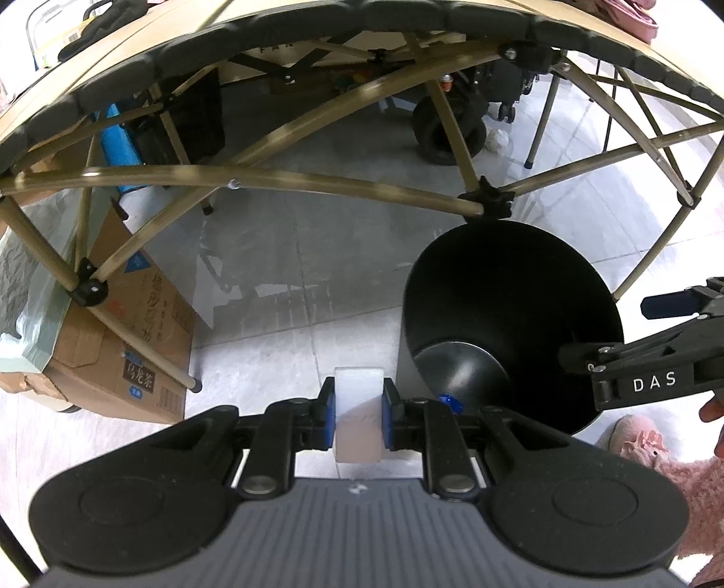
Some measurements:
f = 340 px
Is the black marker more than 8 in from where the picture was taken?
Not in frame.
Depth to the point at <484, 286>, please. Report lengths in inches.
15.9 in.
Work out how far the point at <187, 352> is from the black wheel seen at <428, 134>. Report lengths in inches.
26.8 in.
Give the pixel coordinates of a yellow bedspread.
Not visible.
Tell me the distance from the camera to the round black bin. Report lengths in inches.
16.9 in.
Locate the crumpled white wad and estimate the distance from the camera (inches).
<498, 140>, 30.4 in
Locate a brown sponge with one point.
Brown sponge not visible.
